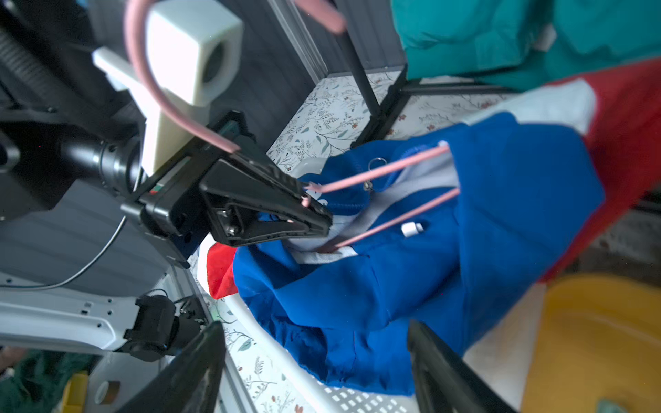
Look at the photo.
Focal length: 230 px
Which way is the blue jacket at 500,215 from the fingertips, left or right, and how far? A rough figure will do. Around 10 centimeters to the right.
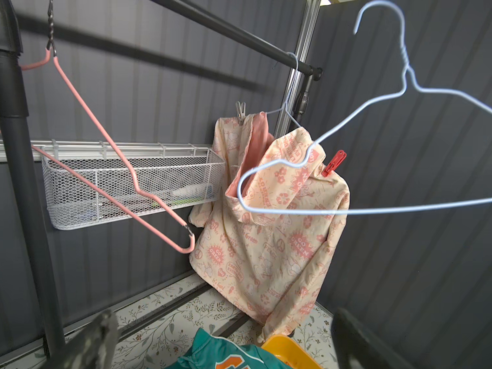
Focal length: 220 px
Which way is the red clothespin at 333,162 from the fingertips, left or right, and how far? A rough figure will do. Around 22 centimeters to the right.
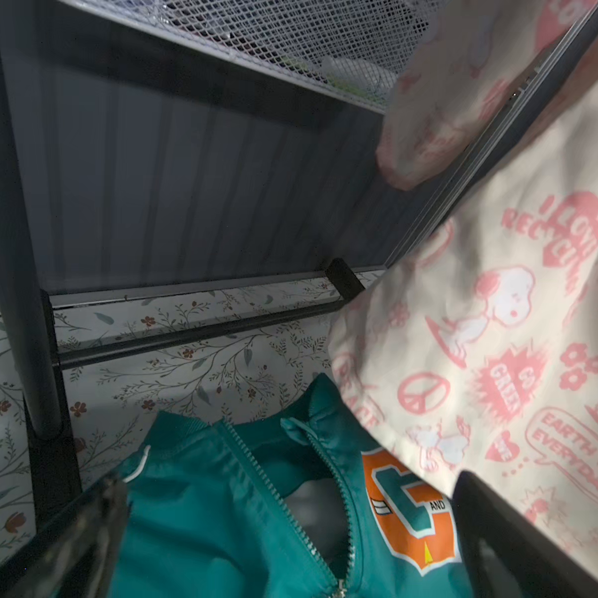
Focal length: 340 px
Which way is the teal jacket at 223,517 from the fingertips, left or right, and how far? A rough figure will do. Around 4 centimeters to the left.
